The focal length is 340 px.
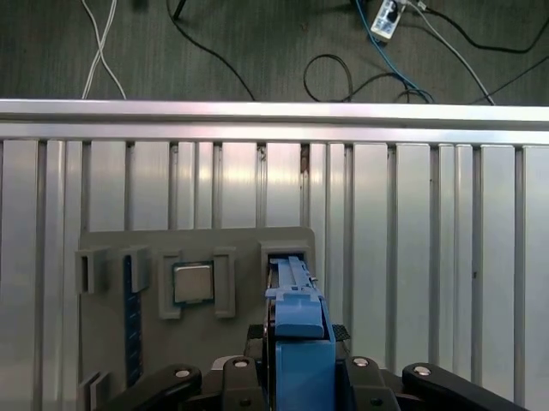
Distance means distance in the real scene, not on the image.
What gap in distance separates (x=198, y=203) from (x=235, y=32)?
104.9 cm

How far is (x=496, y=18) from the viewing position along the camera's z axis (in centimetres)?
118.7

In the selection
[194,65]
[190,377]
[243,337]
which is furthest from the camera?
[194,65]

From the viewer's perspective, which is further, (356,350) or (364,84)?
(364,84)

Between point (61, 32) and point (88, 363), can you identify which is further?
point (61, 32)

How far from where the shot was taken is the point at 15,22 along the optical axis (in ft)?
3.83

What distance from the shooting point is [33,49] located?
116.6 cm

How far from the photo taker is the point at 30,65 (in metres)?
1.17

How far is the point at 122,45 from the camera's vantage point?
3.826ft

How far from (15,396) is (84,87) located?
112.2cm

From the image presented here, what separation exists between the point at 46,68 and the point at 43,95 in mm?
93

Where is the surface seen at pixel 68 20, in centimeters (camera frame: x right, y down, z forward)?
(-70.8, -65.5, 116.7)

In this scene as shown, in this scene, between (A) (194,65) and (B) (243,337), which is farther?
(A) (194,65)

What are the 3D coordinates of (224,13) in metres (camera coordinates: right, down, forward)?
(-0.166, -0.678, 1.166)

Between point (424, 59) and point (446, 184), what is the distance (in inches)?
41.85

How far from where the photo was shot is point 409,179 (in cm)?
31.4

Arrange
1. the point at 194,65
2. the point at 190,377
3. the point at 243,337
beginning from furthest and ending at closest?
the point at 194,65 > the point at 243,337 > the point at 190,377

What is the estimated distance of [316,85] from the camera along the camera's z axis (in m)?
1.17

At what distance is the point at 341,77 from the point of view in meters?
1.17

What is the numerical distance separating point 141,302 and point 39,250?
0.355ft

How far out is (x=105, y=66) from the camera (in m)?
1.17

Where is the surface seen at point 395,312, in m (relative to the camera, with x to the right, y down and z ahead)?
(0.113, 0.095, 0.312)

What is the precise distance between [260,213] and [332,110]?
4.51 inches
